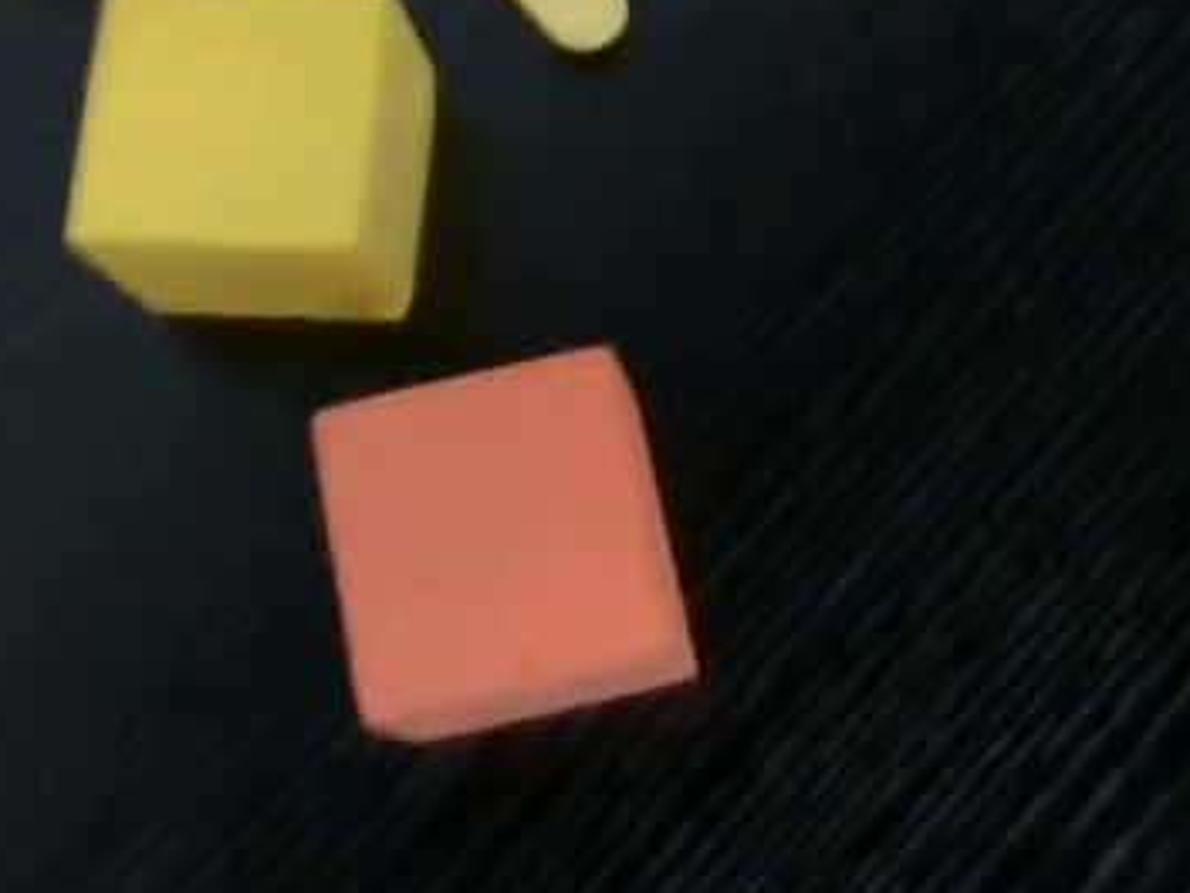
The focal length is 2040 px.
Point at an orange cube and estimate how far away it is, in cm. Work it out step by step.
Location: (491, 505)
Edge pixels: (339, 583), (662, 509)
Size in pixels = √((662 - 339)² + (583 - 509)²) = 331 px
Actual size ≈ 3.6 cm
Depth = focal length × actual size / size in pixels = 2040 × 3.6 / 331 = 22.2 cm
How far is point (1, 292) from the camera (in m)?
0.28
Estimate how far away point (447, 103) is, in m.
0.28
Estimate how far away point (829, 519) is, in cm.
25.7
